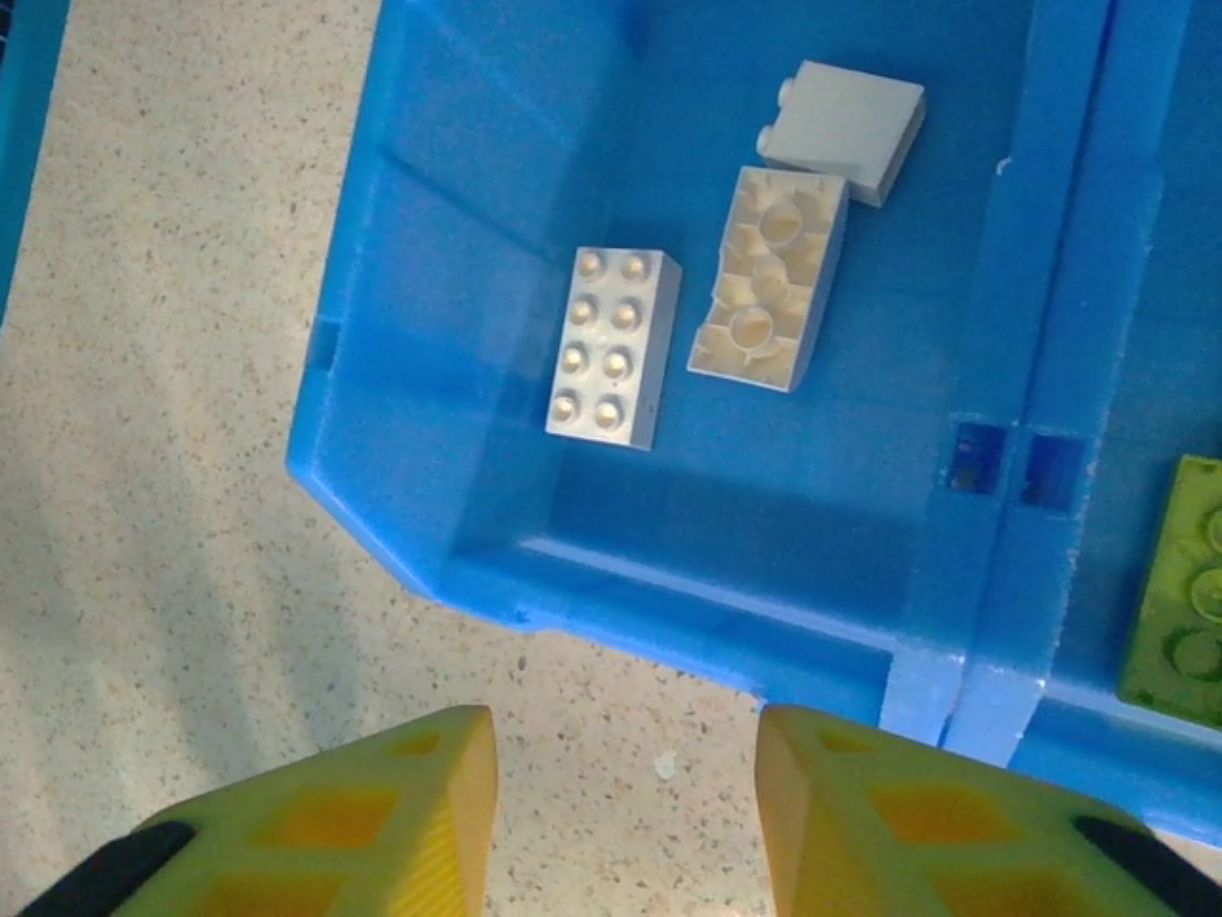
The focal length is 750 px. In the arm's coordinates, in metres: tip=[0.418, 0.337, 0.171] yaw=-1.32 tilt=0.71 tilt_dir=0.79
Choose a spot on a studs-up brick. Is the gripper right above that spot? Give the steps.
Studs-up brick: at (611, 348)
Spot straight below the gripper: (789, 656)
Error right in the picture ≈ -0.059 m
Error up in the picture ≈ 0.093 m
Picture right, in the arm's axes = (cos(yaw), sin(yaw)) = (cos(-1.32), sin(-1.32)) = (0.248, -0.969)
Picture up, in the arm's axes = (-sin(yaw), cos(yaw)) = (0.969, 0.248)
Move = error right * picture right + error up * picture up = -0.059 * (0.248, -0.969) + 0.093 * (0.969, 0.248) = (0.075, 0.080) m
Target = tip + move = (0.418, 0.337) + (0.075, 0.080) = (0.493, 0.417) m
Length of the move = sqrt(0.075^2 + 0.080^2) = 0.110 m
Lined up (within 0.02 m)? 0.110 >= 0.02, so no
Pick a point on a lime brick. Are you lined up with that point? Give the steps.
Lime brick: at (1184, 595)
Spot straight below the gripper: (789, 656)
Error right in the picture ≈ 0.090 m
Error up in the picture ≈ 0.013 m
Picture right, in the arm's axes = (cos(yaw), sin(yaw)) = (cos(-1.32), sin(-1.32)) = (0.248, -0.969)
Picture up, in the arm's axes = (-sin(yaw), cos(yaw)) = (0.969, 0.248)
Move = error right * picture right + error up * picture up = 0.090 * (0.248, -0.969) + 0.013 * (0.969, 0.248) = (0.035, -0.084) m
Target = tip + move = (0.418, 0.337) + (0.035, -0.084) = (0.453, 0.253) m
Length of the move = sqrt(0.035^2 + (-0.084)^2) = 0.091 m
Lined up (within 0.02 m)? 0.091 >= 0.02, so no
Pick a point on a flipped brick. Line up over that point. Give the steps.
Flipped brick: at (768, 304)
Spot straight below the gripper: (789, 656)
Error right in the picture ≈ -0.007 m
Error up in the picture ≈ 0.099 m
Picture right, in the arm's axes = (cos(yaw), sin(yaw)) = (cos(-1.32), sin(-1.32)) = (0.248, -0.969)
Picture up, in the arm's axes = (-sin(yaw), cos(yaw)) = (0.969, 0.248)
Move = error right * picture right + error up * picture up = -0.007 * (0.248, -0.969) + 0.099 * (0.969, 0.248) = (0.094, 0.031) m
Target = tip + move = (0.418, 0.337) + (0.094, 0.031) = (0.512, 0.368) m
Length of the move = sqrt(0.094^2 + 0.031^2) = 0.099 m
Lined up already (within 0.02 m)? 0.099 >= 0.02, so no
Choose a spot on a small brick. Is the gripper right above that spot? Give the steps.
Small brick: at (844, 130)
Spot straight below the gripper: (789, 656)
Error right in the picture ≈ 0.017 m
Error up in the picture ≈ 0.151 m
Picture right, in the arm's axes = (cos(yaw), sin(yaw)) = (cos(-1.32), sin(-1.32)) = (0.248, -0.969)
Picture up, in the arm's axes = (-sin(yaw), cos(yaw)) = (0.969, 0.248)
Move = error right * picture right + error up * picture up = 0.017 * (0.248, -0.969) + 0.151 * (0.969, 0.248) = (0.151, 0.021) m
Target = tip + move = (0.418, 0.337) + (0.151, 0.021) = (0.569, 0.358) m
Length of the move = sqrt(0.151^2 + 0.021^2) = 0.152 m
Lined up (within 0.02 m)? 0.152 >= 0.02, so no
